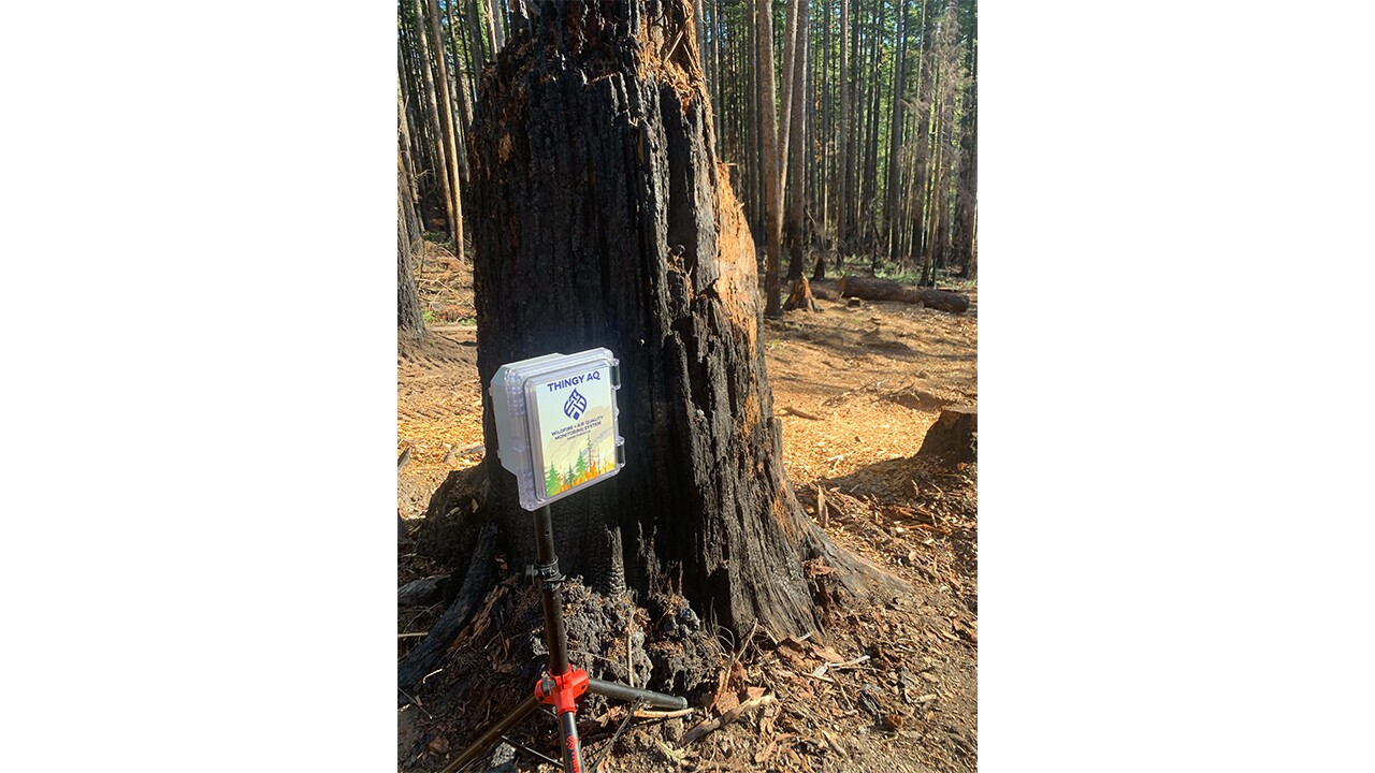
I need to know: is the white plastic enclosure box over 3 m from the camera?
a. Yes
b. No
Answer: b.
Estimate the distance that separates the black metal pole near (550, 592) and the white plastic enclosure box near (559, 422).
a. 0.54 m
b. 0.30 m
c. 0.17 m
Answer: b.
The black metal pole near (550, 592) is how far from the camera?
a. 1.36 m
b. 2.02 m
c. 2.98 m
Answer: a.
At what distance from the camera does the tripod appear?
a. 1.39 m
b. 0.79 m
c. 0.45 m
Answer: a.
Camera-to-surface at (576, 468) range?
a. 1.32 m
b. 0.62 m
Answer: a.
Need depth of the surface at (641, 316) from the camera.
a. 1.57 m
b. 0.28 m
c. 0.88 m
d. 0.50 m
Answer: a.
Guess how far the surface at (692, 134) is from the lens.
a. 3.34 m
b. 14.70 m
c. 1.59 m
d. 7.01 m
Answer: c.
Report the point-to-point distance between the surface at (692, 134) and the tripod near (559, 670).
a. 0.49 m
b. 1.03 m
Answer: b.
